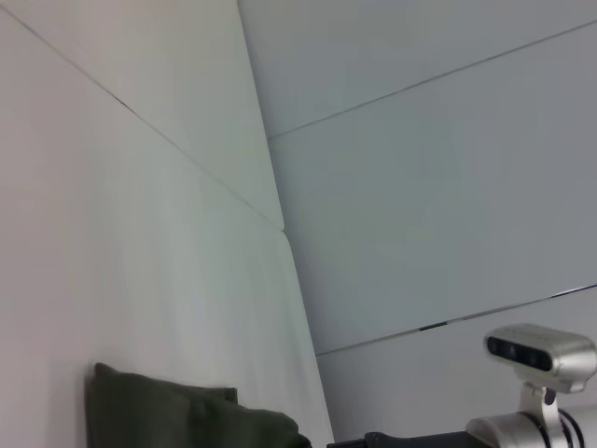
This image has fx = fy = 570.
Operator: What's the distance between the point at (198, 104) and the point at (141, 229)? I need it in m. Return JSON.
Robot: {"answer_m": 0.270}
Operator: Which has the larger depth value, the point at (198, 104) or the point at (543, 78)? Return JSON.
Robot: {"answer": "point at (543, 78)"}
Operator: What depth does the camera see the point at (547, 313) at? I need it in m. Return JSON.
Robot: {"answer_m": 0.758}
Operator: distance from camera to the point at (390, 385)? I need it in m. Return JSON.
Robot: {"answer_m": 0.804}
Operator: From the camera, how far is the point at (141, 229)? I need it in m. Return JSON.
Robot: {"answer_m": 0.450}
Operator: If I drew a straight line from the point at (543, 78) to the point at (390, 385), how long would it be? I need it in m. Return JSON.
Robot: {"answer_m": 0.491}
